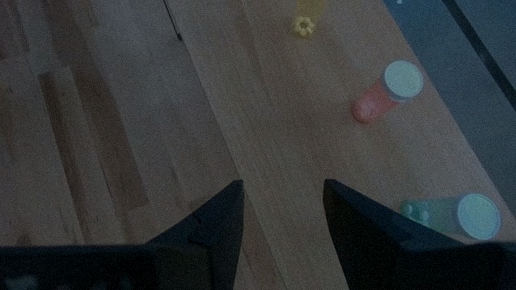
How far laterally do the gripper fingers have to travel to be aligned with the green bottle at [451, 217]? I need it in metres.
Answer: 0.104 to the right
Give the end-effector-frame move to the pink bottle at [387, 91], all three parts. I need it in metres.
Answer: 0.071 to the right, 0.029 up, 0.077 forward
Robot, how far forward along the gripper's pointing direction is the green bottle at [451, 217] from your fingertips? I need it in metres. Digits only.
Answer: 0.037
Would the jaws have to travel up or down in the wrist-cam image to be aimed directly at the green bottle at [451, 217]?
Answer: down
